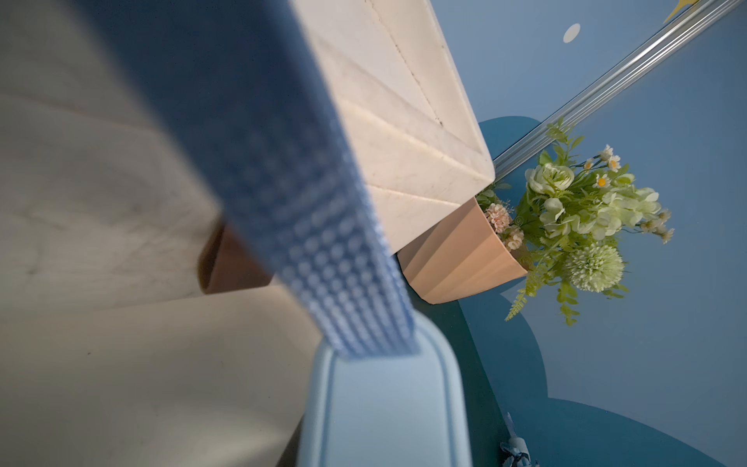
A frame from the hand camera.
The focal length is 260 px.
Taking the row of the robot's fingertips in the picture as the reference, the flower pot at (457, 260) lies above it.
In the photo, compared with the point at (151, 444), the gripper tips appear higher.
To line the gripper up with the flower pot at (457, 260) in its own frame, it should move 13.6 cm right and 10.8 cm down.
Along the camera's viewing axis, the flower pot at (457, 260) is 40.1 cm out.
